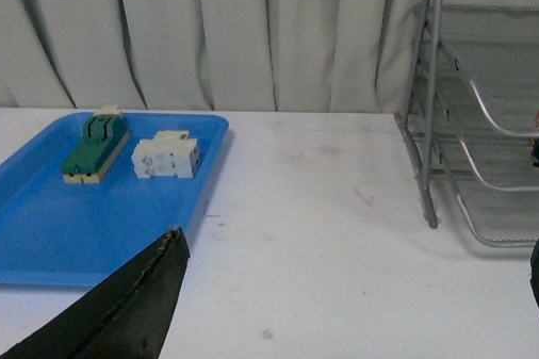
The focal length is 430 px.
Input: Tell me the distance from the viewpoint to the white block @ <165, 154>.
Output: Depth: 56.0 centimetres.
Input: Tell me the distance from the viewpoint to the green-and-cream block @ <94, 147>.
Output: Depth: 58.5 centimetres.
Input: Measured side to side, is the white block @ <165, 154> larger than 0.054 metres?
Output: Yep
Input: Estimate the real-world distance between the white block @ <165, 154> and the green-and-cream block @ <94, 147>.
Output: About 11.1 centimetres.
